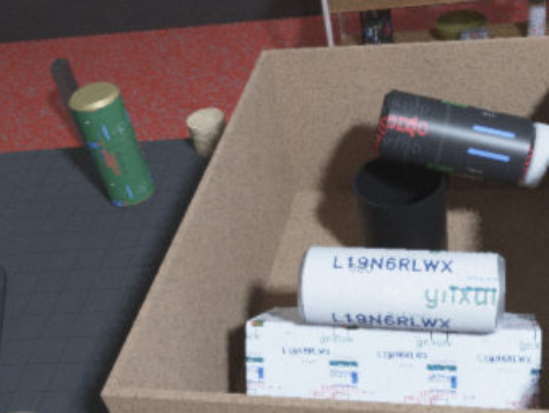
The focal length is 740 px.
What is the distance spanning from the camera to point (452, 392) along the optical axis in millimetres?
491

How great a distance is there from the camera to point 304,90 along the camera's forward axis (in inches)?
28.63

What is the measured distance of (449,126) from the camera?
0.605m

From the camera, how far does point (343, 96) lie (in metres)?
0.722

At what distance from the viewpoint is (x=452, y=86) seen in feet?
2.258

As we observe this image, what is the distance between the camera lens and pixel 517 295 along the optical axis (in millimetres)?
636

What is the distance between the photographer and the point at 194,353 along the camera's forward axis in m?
0.535

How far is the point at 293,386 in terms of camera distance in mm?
523

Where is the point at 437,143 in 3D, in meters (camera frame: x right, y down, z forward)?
(0.136, -0.052, 0.607)

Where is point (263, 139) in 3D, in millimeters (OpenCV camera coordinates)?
(-9, -63, 699)

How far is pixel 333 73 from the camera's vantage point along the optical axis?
70.8 cm
